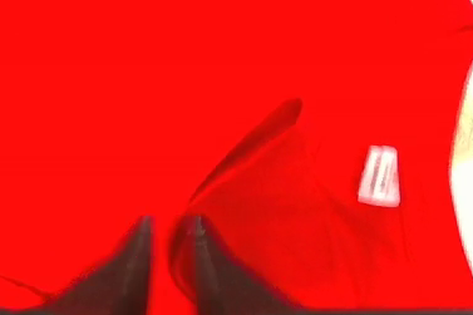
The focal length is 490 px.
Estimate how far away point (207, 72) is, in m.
0.268
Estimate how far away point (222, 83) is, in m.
0.265
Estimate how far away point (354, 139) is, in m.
0.239
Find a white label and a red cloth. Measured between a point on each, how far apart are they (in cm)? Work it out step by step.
White label: at (380, 175), depth ≈ 23.2 cm
Red cloth: at (23, 73), depth ≈ 30.9 cm
Offset in the image plane ≈ 20.2 cm
Depth offset = 30.9 - 23.2 = 7.7 cm
Total distance = √(offset in the image plane² + depth offset²) = √(20.2² + 7.7²) = 21.6 cm
